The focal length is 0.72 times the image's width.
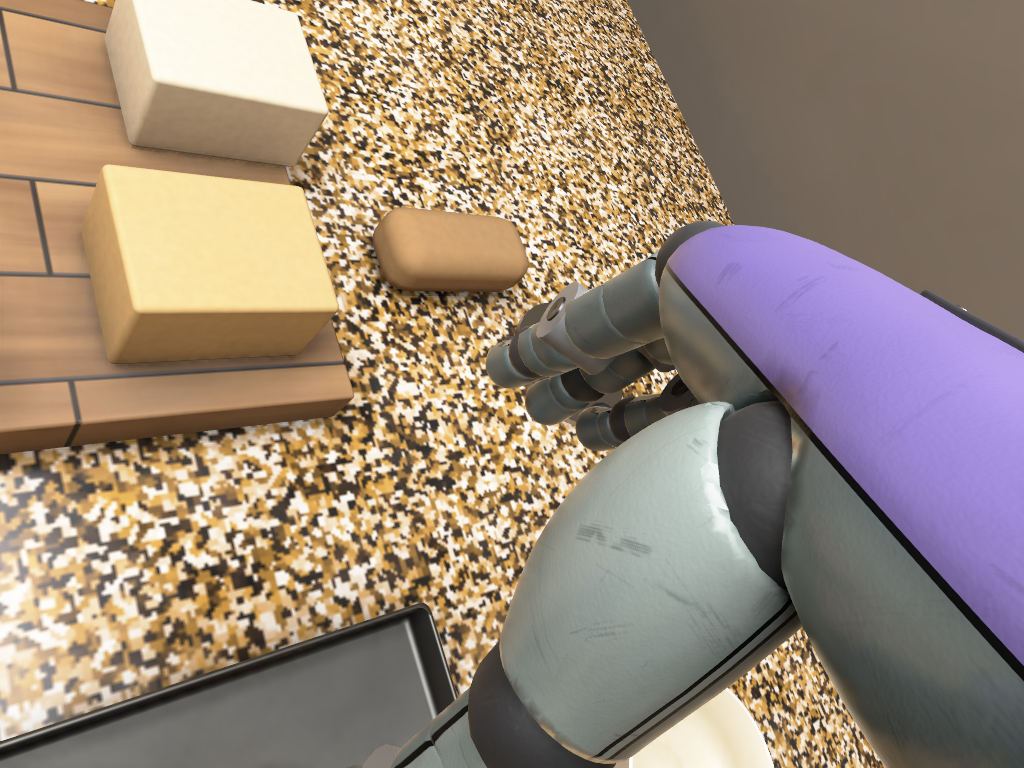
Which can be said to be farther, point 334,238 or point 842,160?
point 842,160

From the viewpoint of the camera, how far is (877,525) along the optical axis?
64mm

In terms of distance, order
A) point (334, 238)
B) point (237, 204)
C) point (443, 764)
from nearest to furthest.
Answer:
point (443, 764) → point (237, 204) → point (334, 238)

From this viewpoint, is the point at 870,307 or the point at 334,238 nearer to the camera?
the point at 870,307

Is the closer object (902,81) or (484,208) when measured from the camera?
(484,208)

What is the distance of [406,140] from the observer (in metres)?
0.55

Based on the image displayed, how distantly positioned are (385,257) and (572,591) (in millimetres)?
397

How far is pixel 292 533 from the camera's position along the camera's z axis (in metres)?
0.37

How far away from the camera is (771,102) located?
881 millimetres

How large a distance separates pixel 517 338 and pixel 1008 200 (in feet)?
2.38

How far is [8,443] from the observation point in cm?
29.9

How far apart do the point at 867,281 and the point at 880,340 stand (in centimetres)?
1.6

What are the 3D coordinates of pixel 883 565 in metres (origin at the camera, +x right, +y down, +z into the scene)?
(0.031, 0.015, 0.062)

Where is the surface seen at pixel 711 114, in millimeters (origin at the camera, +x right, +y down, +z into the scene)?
(252, -340, 940)

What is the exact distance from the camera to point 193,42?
362 millimetres

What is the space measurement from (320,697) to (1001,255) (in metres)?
0.73

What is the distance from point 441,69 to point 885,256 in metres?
0.51

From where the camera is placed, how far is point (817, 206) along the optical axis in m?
0.85

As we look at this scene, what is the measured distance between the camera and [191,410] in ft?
1.10

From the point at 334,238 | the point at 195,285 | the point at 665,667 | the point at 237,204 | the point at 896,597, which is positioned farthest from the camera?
the point at 334,238

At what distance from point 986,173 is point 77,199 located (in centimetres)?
77.4

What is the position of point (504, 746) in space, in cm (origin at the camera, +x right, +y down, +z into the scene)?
(-0.1, 4.7, 9.6)

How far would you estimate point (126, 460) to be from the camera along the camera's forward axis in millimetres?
337
